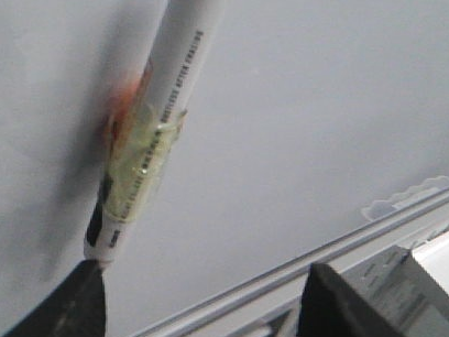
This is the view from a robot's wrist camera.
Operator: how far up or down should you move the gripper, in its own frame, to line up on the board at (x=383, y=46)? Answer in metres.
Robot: 0.027 meters up
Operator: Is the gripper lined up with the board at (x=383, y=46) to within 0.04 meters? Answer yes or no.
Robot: no
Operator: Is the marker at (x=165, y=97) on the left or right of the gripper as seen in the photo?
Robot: left
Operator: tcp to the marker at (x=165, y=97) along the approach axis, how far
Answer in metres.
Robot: 0.051 meters
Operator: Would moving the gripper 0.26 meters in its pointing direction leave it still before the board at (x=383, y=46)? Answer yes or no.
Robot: no
